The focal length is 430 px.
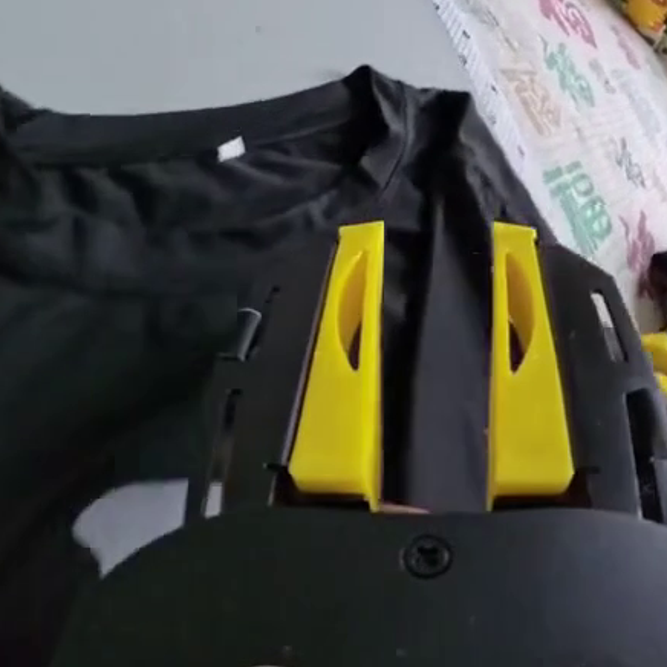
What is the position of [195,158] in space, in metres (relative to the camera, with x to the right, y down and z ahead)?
(-0.065, -0.073, 0.179)

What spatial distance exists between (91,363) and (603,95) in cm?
61.7

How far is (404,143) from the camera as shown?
0.223m

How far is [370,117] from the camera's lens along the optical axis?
0.224 meters

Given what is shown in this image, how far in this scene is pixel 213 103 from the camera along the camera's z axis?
0.191m

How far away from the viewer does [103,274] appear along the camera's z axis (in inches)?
6.16

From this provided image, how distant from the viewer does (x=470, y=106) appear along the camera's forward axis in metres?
0.252

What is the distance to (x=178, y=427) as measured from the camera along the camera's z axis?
0.164 meters

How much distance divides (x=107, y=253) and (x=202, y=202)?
0.045m

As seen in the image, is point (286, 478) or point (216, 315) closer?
point (286, 478)

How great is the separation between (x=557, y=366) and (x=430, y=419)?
14.0cm

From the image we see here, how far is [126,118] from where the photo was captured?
0.167m

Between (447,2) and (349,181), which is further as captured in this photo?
(447,2)

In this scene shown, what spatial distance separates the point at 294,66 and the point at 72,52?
0.404 feet

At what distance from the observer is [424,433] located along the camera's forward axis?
0.207 meters

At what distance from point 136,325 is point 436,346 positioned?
14.0cm

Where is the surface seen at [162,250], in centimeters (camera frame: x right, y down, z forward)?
(-7.0, -3.0, 16.8)

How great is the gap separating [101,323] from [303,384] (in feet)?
0.356

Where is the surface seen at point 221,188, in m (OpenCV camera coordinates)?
(-0.051, -0.060, 0.181)

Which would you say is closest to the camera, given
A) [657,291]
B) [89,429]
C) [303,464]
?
[303,464]

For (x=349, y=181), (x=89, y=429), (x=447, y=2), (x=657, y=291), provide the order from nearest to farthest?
(x=89, y=429), (x=349, y=181), (x=447, y=2), (x=657, y=291)

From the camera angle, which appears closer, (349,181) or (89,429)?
(89,429)

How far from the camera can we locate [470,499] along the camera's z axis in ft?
0.700
